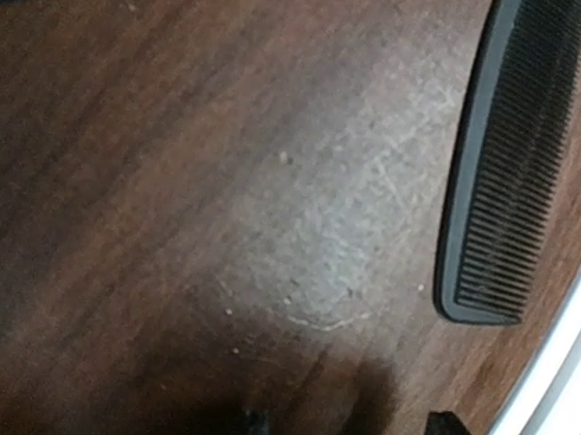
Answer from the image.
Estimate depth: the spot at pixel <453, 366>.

4.4in

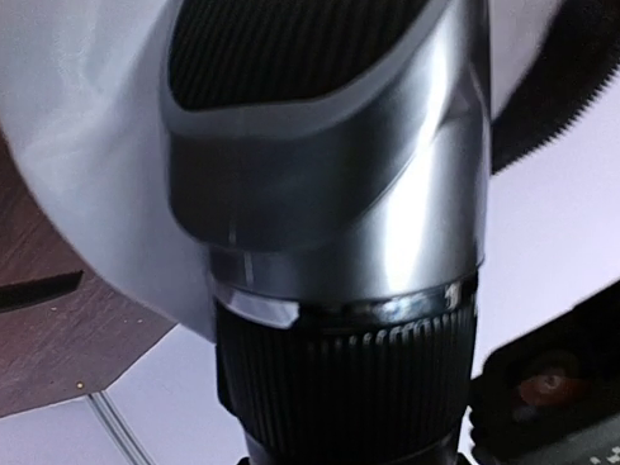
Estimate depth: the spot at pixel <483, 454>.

3.1in

